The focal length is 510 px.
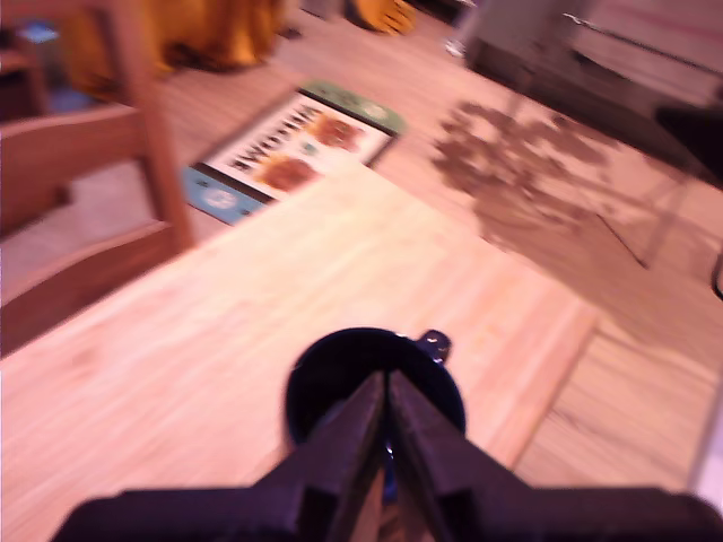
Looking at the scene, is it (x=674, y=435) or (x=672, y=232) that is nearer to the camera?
(x=674, y=435)

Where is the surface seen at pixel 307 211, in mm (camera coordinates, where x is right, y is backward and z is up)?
(-49, -436, 55)

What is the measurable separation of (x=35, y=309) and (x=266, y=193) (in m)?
1.060

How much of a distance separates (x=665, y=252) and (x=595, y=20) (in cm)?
77.9

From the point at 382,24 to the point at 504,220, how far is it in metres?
1.322

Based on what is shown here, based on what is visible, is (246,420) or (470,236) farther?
(470,236)

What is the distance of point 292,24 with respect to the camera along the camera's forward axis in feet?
7.460

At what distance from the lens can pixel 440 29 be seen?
258.4 centimetres

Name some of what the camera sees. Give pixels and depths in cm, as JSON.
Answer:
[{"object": "coffee cup", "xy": [328, 386], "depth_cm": 26.2}]

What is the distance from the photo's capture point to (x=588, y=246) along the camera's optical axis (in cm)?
165.7

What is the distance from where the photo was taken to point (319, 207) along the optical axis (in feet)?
1.451

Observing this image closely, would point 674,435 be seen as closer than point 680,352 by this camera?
Yes

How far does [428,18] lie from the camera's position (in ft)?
8.694

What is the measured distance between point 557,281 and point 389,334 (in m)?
1.387

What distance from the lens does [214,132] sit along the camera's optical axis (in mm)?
1654

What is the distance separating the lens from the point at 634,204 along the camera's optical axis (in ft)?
6.139

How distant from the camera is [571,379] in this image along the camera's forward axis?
4.192 feet

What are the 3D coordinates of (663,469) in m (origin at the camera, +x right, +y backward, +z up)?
(0.677, -1.161, -0.440)
